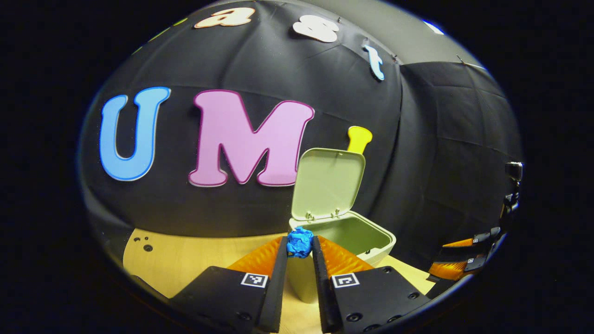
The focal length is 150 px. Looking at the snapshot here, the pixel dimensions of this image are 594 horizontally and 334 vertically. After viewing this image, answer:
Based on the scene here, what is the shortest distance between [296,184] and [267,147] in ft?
0.60

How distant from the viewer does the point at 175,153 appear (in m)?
0.30

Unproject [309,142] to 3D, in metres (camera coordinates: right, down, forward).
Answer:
(0.037, -0.112, 0.485)

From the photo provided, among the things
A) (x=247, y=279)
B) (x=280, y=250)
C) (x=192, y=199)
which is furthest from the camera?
(x=192, y=199)

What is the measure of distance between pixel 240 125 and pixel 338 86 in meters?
0.40

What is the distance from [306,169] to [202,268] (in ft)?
1.69

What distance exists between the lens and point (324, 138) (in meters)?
0.51

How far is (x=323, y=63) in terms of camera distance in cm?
40.4

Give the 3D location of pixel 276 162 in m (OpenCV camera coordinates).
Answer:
(-0.067, -0.032, 0.455)

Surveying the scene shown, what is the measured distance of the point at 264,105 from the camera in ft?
1.25

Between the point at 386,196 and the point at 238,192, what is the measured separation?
2.628 ft

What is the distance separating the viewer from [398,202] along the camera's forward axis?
2.357 feet

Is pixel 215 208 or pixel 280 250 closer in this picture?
pixel 280 250

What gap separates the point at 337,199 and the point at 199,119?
43.8cm

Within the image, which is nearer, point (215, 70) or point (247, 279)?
point (247, 279)

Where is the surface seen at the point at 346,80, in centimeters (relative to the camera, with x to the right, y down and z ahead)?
(19.4, -41.5, 47.2)

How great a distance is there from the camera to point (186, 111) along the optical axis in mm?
280

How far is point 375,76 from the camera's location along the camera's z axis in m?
0.54

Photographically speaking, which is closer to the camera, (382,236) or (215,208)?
(382,236)

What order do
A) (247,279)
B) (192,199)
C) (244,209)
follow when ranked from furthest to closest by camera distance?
(244,209) > (192,199) > (247,279)

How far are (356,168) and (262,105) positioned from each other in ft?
1.06

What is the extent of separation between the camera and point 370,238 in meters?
0.32

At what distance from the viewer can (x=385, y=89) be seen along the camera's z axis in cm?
59.6
